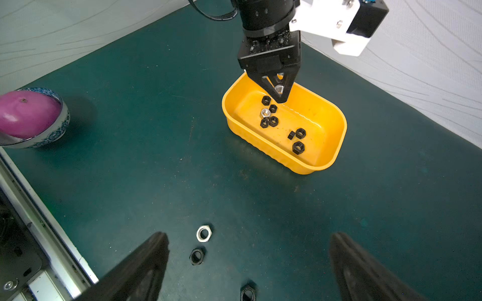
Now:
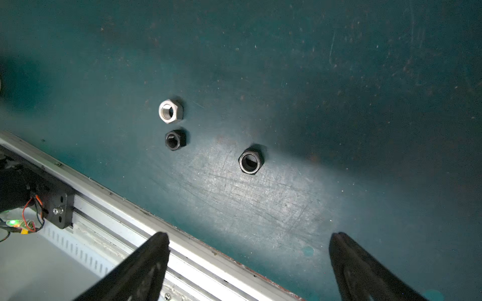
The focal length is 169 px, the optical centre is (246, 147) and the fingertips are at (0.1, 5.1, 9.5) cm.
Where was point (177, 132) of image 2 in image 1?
[201, 250]
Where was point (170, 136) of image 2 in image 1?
[195, 253]
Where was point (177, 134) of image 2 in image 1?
[201, 252]
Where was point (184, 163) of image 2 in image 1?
[193, 277]
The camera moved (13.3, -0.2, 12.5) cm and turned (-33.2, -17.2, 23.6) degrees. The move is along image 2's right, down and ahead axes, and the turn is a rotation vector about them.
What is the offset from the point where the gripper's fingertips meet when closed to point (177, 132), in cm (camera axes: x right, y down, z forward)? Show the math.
Same point in image 1: (201, 250)
Lens distortion: small
Corrected for the turn = (201, 250) rotated by (33.2, 17.2, -23.6) degrees = (275, 141)
Parallax in x = 275 − 177 = 98 px
Pixels from centre = 275 − 246 = 29 px
Depth = (focal length × move right − pixels from centre × move ahead) / parallax = (169 × 13.3 − 29 × 12.5) / 98 = (2247.7 − 362.5) / 98 = 1885.2 / 98 = 19.2 cm
Right of the camera = (x − centre x) × depth / focal length = (177 − 246) × 19.2 / 169 = -7.8 cm
Down from the camera = (y − centre y) × depth / focal length = (132 − 147) × 19.2 / 169 = -1.7 cm
From the fingertips = (right, down, depth) − fingertips = (-7.8, -1.7, 19.2) − (0.1, 5.1, 9.5) = (-7.9, -6.8, 9.7) cm
Would closing now pinch that exact spot? no
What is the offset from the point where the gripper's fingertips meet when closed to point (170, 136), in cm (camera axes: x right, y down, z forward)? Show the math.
Same point in image 1: (195, 253)
Lens distortion: small
Corrected for the turn = (195, 253) rotated by (33.2, 17.2, -23.6) degrees = (271, 144)
Parallax in x = 271 − 170 = 101 px
Pixels from centre = 271 − 246 = 25 px
Depth = (focal length × move right − pixels from centre × move ahead) / parallax = (169 × 13.3 − 25 × 12.5) / 101 = (2247.7 − 312.5) / 101 = 1935.2 / 101 = 19.2 cm
Right of the camera ≈ -8.6 cm
Down from the camera ≈ -1.1 cm
From the fingertips = (right, down, depth) − fingertips = (-8.6, -1.1, 19.2) − (0.1, 5.1, 9.5) = (-8.7, -6.2, 9.7) cm
Would closing now pinch that exact spot? no
